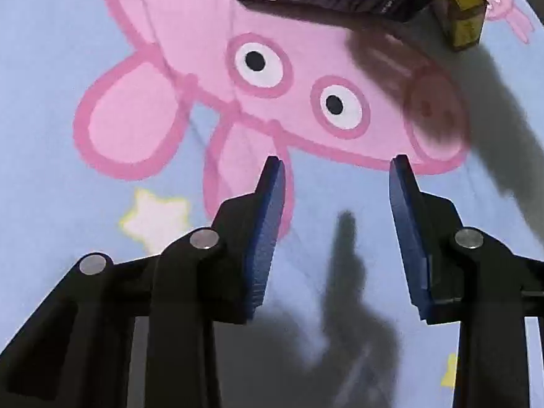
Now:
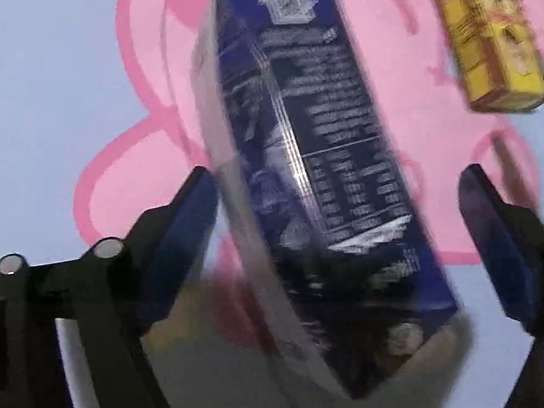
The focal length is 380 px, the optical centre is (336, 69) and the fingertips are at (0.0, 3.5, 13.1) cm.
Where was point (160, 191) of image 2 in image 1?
[152, 110]
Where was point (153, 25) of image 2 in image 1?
out of view
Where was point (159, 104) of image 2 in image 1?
[143, 41]
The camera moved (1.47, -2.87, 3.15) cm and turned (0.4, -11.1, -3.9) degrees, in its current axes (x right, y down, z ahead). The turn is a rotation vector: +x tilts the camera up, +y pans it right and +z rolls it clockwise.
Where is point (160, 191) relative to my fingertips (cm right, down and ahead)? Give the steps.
In image 1: (152, 110)
Lens distortion: too large to triangulate
Estimated depth ≈ 11.7 cm
Right of the camera ≈ -6.1 cm
Down from the camera ≈ 4.2 cm
From the fingertips = (right, down, depth) − fingertips = (-6.1, 4.2, 11.7) − (0.0, 3.5, 13.1) = (-6.1, 0.7, -1.4) cm
Between the fingers? no
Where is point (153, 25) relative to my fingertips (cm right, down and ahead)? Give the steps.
In image 1: out of view, so can't triangulate
Estimated depth ≈ 14.7 cm
Right of the camera ≈ -7.8 cm
Down from the camera ≈ -1.9 cm
From the fingertips = (right, down, depth) − fingertips = (-7.8, -1.9, 14.7) − (0.0, 3.5, 13.1) = (-7.8, -5.4, 1.6) cm
Between the fingers? no
